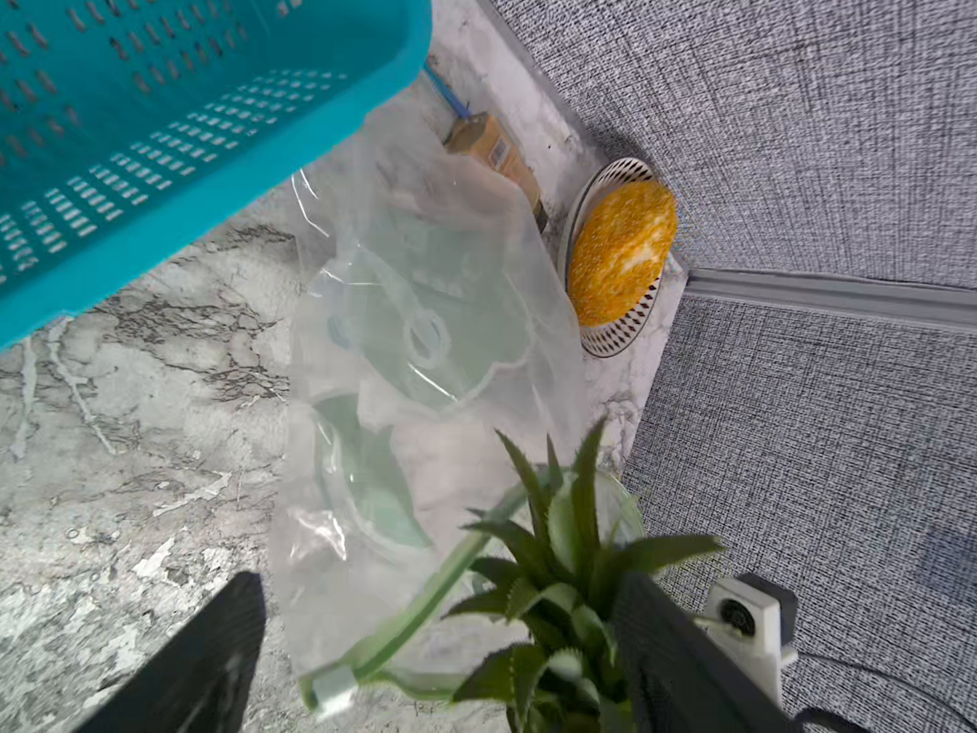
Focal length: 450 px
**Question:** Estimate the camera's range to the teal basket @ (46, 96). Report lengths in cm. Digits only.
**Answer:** 21.1

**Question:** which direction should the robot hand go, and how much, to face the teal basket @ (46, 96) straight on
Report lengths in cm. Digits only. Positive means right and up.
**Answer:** -18.1, 8.8

